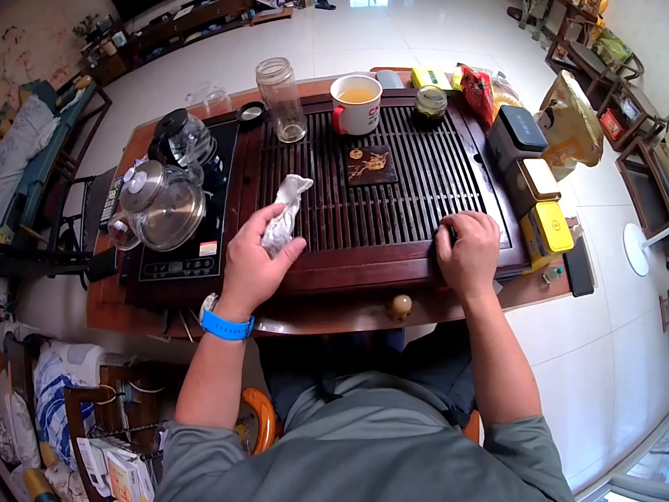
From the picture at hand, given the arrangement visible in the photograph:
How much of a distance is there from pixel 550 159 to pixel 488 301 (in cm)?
33.9

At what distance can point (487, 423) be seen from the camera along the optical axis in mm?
305

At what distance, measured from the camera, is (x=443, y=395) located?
1.660ft

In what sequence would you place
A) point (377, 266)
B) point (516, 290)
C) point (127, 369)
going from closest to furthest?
point (377, 266) → point (516, 290) → point (127, 369)

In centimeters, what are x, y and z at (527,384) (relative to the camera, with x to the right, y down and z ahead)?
(27.3, 19.0, 29.1)

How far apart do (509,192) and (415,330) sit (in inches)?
32.47

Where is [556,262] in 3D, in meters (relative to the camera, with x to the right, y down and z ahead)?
(0.476, 0.026, 0.457)

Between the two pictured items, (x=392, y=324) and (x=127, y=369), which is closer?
(x=392, y=324)

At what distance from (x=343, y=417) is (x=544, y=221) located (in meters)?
0.438

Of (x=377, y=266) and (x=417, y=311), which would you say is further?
(x=417, y=311)

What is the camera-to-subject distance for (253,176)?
0.494 metres

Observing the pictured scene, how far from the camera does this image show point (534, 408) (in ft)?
0.914

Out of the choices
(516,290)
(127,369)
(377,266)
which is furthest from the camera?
(127,369)

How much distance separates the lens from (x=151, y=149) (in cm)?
40.9

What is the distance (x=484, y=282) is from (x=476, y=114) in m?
0.394

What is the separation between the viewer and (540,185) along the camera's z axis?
369mm

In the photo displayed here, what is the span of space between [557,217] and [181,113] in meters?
0.703

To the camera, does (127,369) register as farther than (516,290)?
Yes

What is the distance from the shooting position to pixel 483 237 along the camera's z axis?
33.2 cm

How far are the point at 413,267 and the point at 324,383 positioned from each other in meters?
0.314

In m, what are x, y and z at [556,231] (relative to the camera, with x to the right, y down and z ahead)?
(0.357, -0.030, 0.342)

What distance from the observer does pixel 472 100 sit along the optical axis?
512 millimetres

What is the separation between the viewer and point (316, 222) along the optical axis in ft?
1.482
